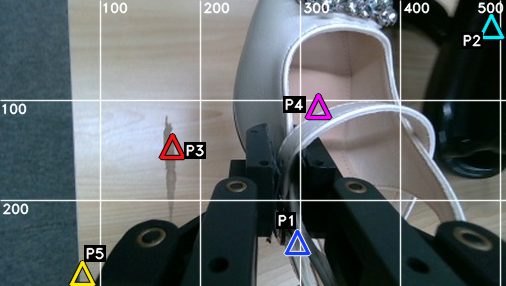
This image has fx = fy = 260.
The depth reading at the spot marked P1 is 88 millimetres.
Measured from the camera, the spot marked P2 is 177 millimetres away.
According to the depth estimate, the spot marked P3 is 237 millimetres from the camera.
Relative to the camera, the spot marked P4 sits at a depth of 172 millimetres.
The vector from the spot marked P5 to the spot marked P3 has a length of 121 millimetres.
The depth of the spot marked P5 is 201 millimetres.
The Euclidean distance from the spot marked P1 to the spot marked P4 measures 106 millimetres.
